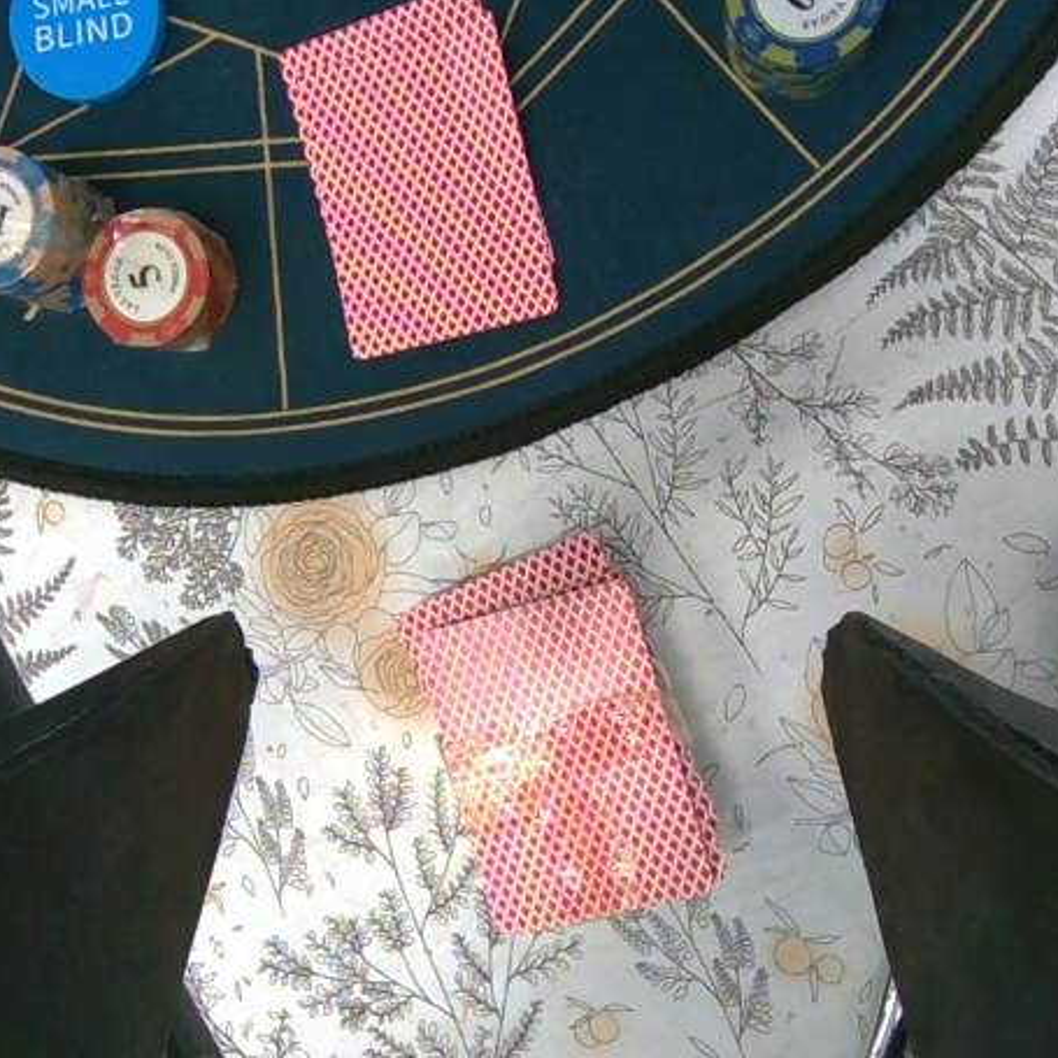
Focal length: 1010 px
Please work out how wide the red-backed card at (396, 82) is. approximately 62 mm
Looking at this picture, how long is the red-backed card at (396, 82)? approximately 98 mm
